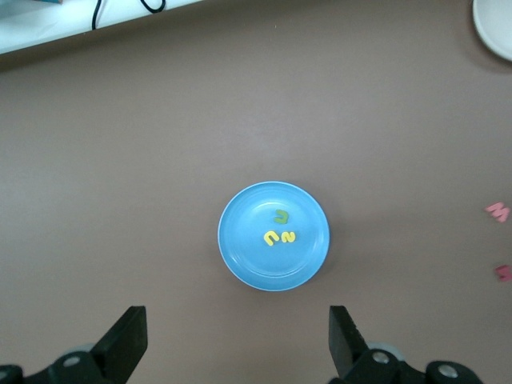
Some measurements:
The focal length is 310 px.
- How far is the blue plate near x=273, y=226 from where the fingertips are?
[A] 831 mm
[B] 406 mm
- [B] 406 mm
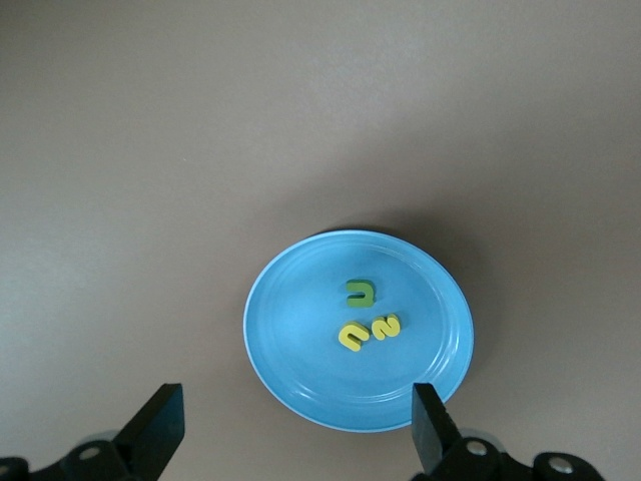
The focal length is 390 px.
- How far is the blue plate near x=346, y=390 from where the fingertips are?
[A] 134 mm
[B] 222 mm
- [B] 222 mm
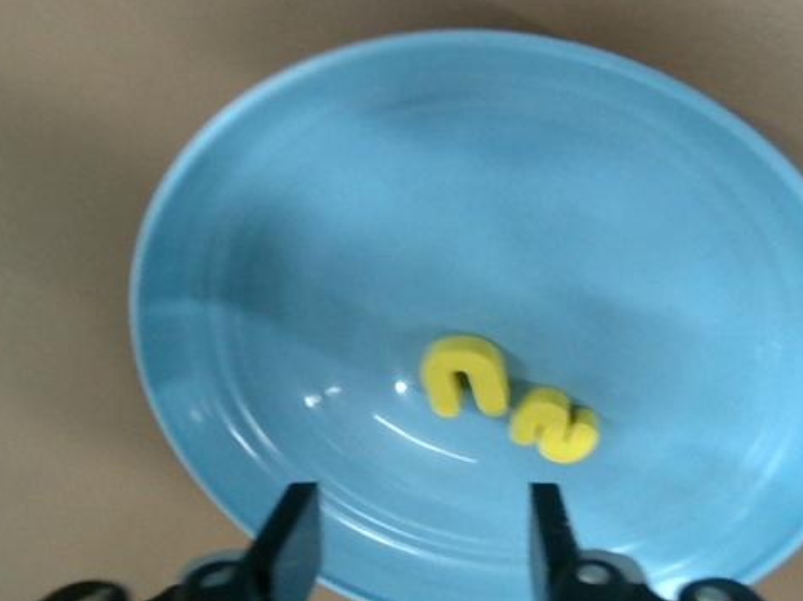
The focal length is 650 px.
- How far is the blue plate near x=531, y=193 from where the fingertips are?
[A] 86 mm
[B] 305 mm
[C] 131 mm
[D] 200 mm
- [A] 86 mm
